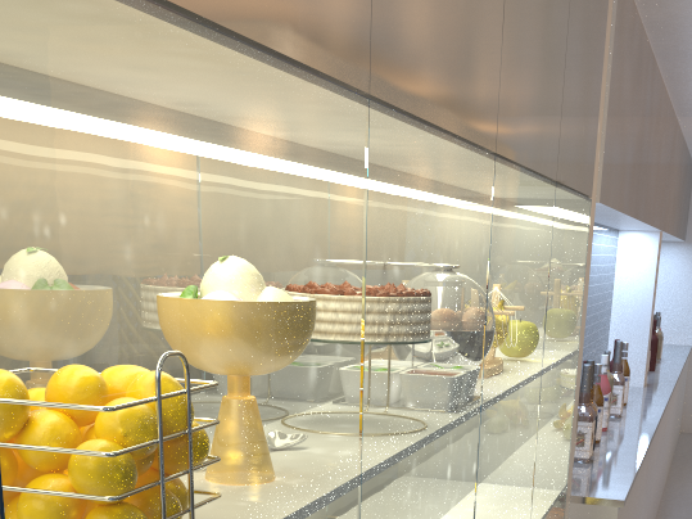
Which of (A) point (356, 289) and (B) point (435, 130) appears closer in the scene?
(A) point (356, 289)

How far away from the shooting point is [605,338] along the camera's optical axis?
131 inches

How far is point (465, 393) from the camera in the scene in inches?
35.9

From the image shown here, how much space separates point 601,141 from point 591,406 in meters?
0.57

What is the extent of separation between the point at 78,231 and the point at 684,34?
6.80 feet

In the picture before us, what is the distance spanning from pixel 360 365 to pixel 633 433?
6.47ft

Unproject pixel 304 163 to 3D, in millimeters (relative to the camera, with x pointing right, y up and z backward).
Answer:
(-19, 42, -555)

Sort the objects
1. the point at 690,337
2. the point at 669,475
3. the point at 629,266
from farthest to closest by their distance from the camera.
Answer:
the point at 690,337, the point at 669,475, the point at 629,266

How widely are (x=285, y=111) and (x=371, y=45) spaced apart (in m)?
0.13

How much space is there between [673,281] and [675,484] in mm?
1524

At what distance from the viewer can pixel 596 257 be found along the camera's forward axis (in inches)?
115

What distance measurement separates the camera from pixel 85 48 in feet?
1.24

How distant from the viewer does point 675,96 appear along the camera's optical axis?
3088 mm

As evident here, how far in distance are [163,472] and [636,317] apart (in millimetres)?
3153

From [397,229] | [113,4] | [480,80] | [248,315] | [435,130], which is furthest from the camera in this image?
[480,80]

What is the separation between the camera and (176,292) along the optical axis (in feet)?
1.41

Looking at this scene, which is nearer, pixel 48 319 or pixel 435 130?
pixel 48 319

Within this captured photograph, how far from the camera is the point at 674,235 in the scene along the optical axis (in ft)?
13.6

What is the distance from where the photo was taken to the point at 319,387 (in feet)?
1.89

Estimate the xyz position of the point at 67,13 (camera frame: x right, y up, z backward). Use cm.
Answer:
(-8, 7, -37)

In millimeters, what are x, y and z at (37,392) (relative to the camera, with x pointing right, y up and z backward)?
(-96, -41, -341)

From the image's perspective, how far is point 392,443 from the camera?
0.71 m

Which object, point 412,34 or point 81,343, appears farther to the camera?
point 412,34
